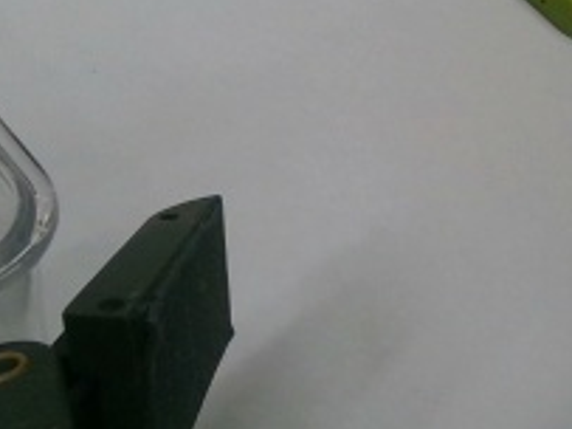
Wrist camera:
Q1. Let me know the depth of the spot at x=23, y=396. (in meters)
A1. 0.064 meters

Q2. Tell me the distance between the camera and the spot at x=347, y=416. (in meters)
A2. 0.135 meters

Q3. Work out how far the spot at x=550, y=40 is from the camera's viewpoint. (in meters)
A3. 0.248 meters

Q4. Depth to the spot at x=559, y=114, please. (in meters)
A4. 0.219 meters

